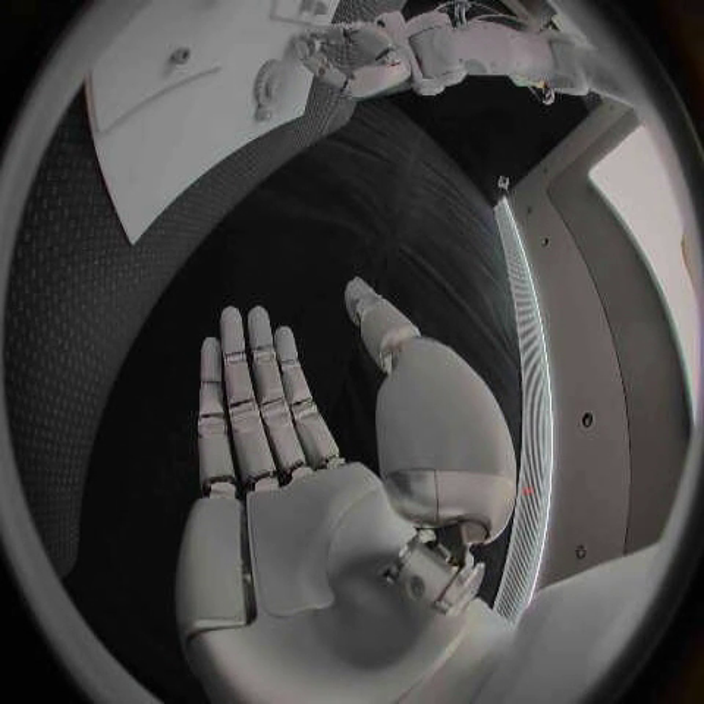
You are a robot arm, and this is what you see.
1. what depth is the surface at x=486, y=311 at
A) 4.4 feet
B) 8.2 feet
A
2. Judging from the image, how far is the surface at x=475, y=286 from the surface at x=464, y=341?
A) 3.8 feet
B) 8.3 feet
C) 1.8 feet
C
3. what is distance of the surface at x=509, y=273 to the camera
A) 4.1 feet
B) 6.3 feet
B
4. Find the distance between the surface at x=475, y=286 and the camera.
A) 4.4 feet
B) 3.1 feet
A
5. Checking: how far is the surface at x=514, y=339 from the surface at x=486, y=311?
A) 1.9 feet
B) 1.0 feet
A
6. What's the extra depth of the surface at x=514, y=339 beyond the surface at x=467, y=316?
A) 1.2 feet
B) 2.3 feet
A
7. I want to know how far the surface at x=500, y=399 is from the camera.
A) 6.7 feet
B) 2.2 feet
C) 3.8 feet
C
